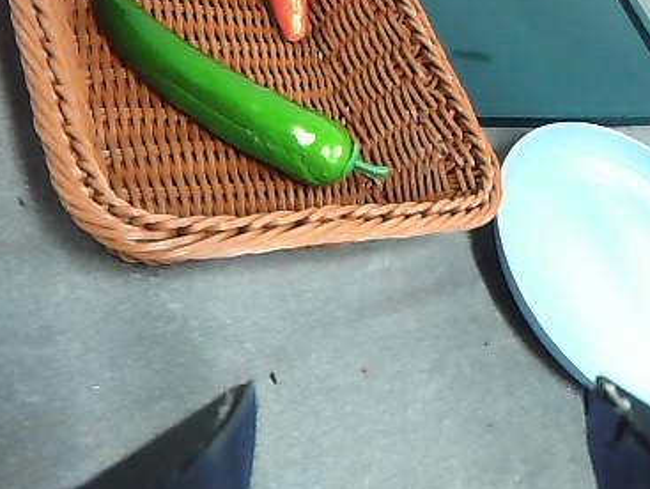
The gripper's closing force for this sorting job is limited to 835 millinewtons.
- How far away does the pepper seen at (220, 94) sit from the point where this was shot?
- 35.8 cm
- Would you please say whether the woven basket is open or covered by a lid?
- Open, with no lid
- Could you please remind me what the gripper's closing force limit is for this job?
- The closing force limit is 835 millinewtons.
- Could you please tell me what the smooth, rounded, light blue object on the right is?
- A light blue plate
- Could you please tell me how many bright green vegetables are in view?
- There is one bright green vegetable in view.
